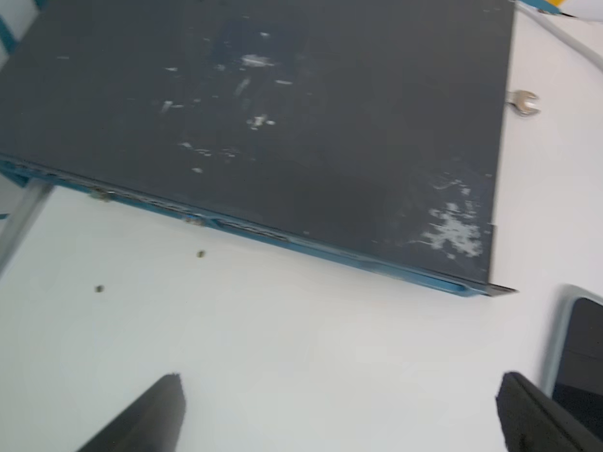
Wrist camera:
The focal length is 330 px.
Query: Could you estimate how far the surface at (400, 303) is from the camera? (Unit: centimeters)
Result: It's roughly 25.6 centimetres from the lens.
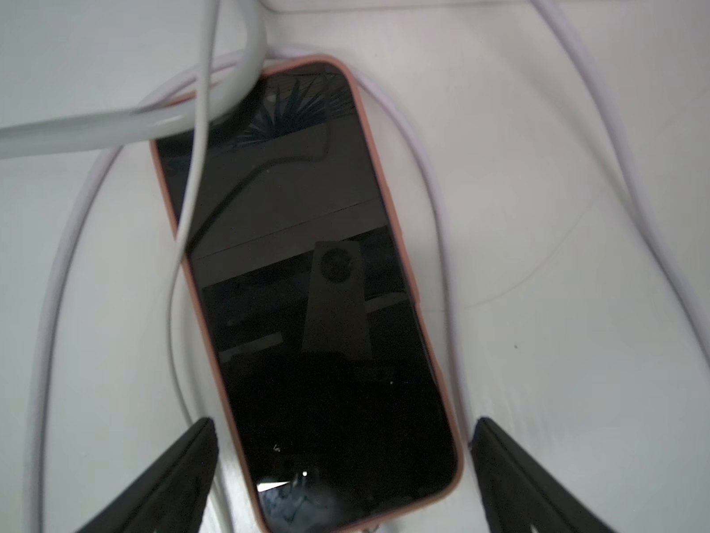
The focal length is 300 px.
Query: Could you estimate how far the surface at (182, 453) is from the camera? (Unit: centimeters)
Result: It's roughly 7.7 centimetres from the lens.
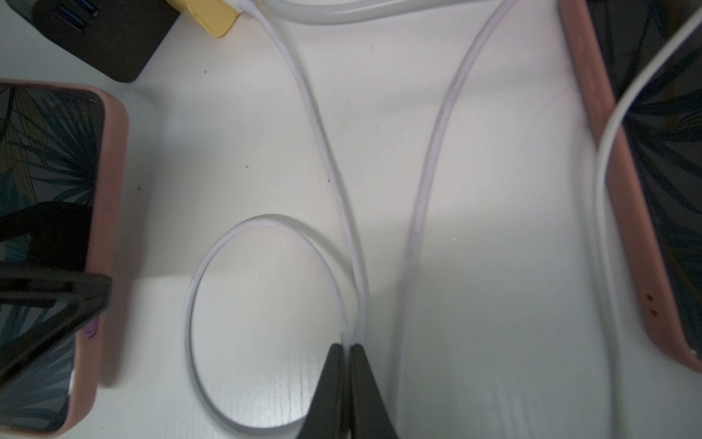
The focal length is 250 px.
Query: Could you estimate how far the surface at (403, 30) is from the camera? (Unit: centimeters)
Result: It's roughly 12.3 centimetres from the lens.
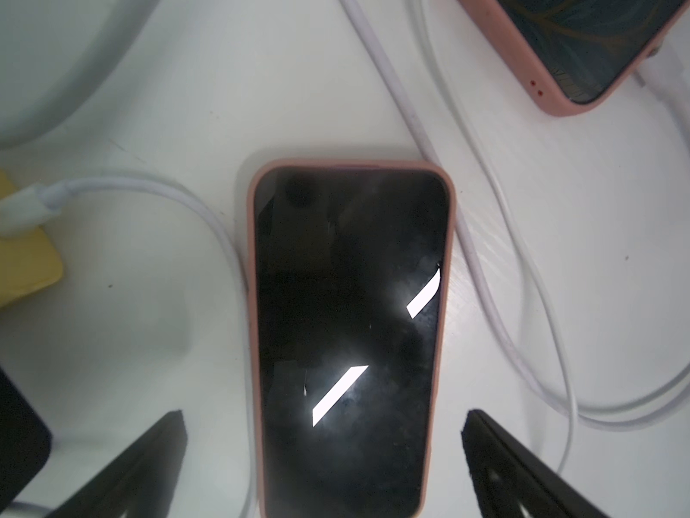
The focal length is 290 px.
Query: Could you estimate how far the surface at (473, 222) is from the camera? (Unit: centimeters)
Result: It's roughly 12.1 centimetres from the lens.
